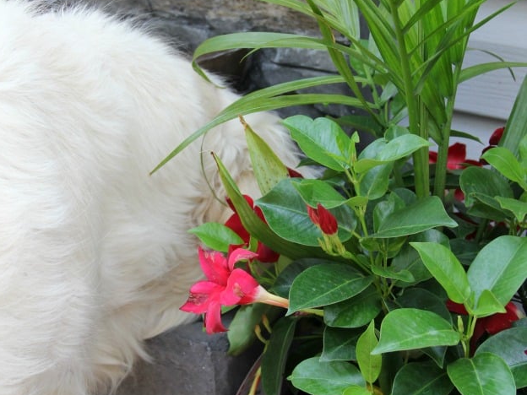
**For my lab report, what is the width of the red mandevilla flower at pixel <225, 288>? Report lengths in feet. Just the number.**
0.2

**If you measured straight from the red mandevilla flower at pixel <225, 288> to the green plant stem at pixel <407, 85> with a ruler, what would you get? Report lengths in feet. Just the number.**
0.8

